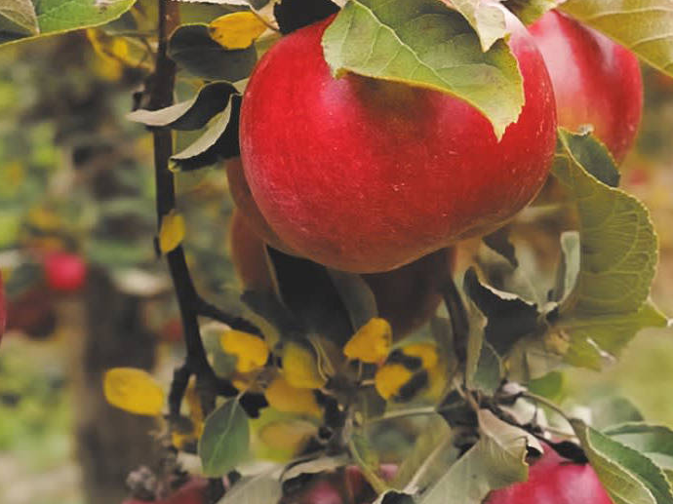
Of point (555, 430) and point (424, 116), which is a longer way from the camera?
point (555, 430)
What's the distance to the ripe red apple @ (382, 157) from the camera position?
approx. 62.4 cm
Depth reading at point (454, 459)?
approx. 72.8 cm
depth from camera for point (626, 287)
approx. 69.2 cm
